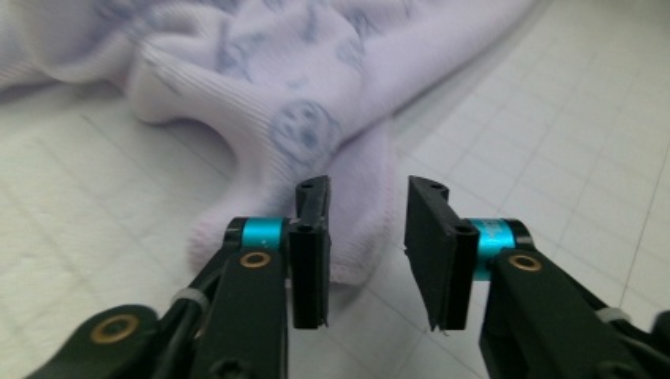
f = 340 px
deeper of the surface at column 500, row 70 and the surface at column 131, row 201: The surface at column 500, row 70.
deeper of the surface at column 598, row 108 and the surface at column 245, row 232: The surface at column 598, row 108.
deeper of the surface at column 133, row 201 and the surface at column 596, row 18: The surface at column 596, row 18.
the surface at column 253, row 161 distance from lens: 10.9 centimeters.
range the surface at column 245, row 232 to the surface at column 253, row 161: 3.5 centimeters.
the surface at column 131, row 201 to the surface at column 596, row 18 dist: 29.7 centimeters.
